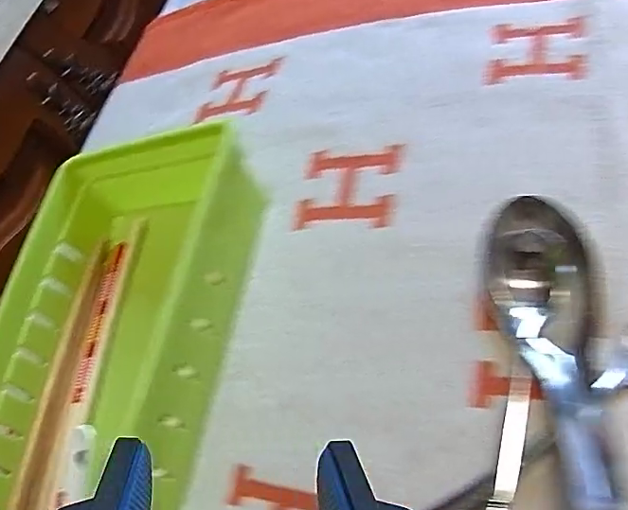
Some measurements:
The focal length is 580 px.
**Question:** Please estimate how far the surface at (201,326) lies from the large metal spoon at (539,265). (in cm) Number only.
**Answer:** 13.2

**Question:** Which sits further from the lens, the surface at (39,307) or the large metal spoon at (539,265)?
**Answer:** surface at (39,307)

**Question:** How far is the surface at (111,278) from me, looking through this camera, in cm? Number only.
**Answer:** 29.5

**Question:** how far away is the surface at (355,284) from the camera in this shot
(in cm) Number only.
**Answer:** 23.6

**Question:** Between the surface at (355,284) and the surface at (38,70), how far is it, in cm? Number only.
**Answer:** 42.2

